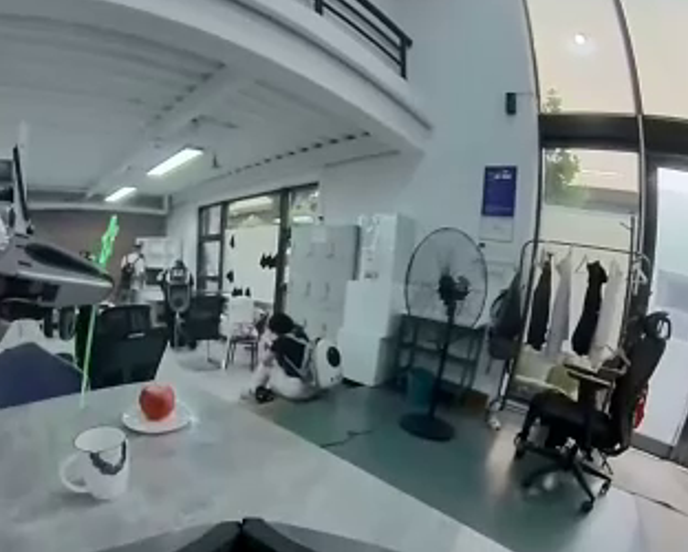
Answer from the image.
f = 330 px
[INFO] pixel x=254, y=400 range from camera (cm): 286
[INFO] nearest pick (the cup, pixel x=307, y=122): cup
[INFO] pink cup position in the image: not found
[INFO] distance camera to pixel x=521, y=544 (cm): 128
